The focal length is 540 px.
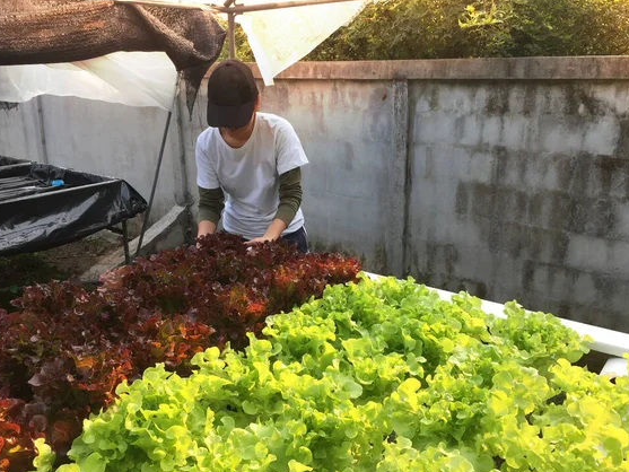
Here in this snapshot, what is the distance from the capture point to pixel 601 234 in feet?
13.5

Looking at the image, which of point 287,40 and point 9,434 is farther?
point 287,40

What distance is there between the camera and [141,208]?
5272 mm

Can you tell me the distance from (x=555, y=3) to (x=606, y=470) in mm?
4459

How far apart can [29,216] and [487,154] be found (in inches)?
154

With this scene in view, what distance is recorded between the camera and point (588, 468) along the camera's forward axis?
1412 mm

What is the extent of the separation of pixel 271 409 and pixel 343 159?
4067 mm

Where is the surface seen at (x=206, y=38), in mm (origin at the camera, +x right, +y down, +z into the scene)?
(-804, -1462, 4001)

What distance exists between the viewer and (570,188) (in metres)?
4.19

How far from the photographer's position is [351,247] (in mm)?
5785

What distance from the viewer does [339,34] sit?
6.21 metres

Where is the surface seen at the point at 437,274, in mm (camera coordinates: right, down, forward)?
(1191, 377, 5197)

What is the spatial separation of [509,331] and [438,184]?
114 inches

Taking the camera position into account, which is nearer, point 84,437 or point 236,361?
point 84,437

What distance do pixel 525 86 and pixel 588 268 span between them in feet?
5.01

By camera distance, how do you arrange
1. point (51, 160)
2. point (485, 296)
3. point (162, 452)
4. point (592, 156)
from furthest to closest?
point (51, 160), point (485, 296), point (592, 156), point (162, 452)

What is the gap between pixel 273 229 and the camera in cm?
315

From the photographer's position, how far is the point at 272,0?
3621 mm

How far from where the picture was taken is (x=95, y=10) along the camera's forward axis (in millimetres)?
3269

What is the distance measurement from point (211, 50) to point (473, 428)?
11.0 ft

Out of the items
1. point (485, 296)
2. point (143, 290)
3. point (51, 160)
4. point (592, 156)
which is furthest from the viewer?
point (51, 160)

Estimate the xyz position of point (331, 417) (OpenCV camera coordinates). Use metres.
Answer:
(0.05, 0.51, 1.53)

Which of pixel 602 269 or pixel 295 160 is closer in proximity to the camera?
pixel 295 160
